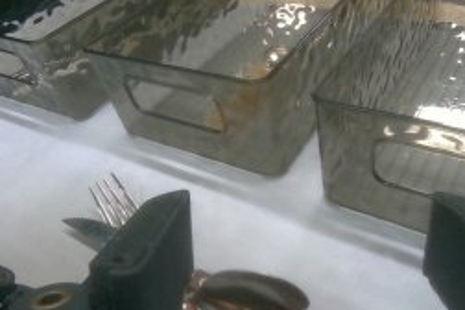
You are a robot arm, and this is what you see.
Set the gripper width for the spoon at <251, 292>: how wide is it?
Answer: 0.7 inches
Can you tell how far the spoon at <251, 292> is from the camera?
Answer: 7.5 inches
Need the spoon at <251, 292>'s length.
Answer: 2.2 inches
